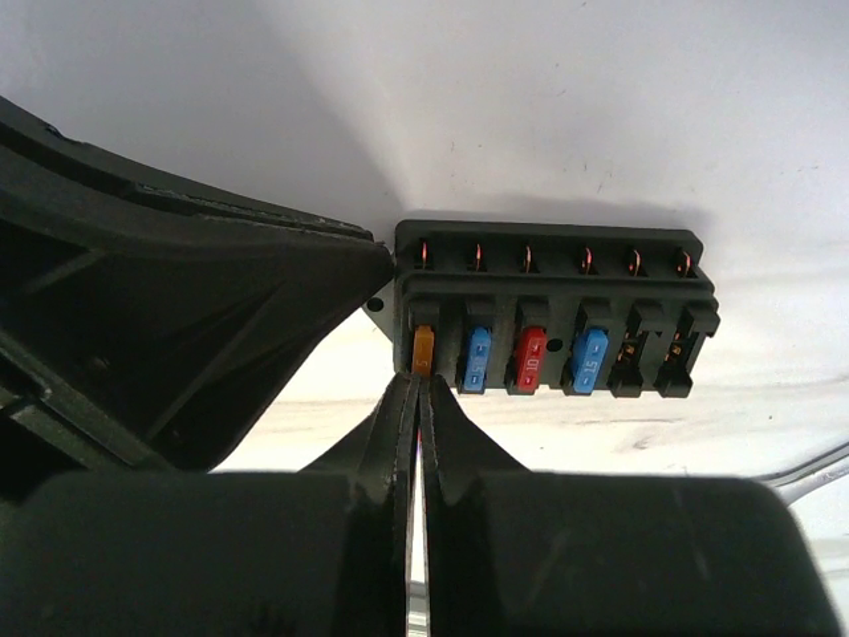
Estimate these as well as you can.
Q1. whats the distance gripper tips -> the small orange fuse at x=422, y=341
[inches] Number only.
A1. 0.6

